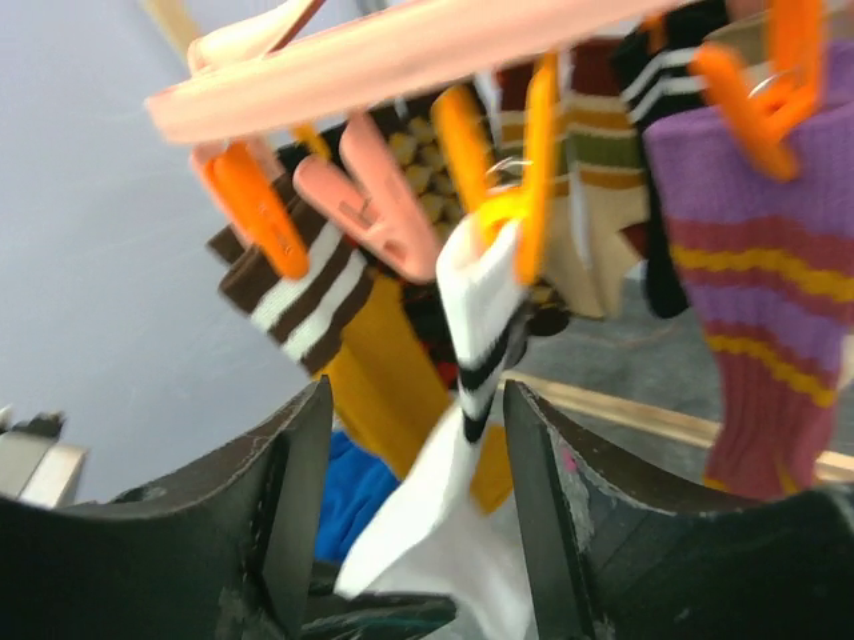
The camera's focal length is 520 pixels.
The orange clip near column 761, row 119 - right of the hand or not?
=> Yes.
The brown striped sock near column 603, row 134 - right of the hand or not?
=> Yes.
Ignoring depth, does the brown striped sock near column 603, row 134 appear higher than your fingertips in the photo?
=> Yes.
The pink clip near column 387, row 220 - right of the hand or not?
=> No.
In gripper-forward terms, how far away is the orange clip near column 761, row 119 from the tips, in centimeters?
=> 6.6
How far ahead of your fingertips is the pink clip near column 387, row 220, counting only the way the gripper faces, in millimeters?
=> 60
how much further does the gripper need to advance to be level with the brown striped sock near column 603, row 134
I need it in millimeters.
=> 331
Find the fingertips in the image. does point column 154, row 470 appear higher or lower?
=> Lower.
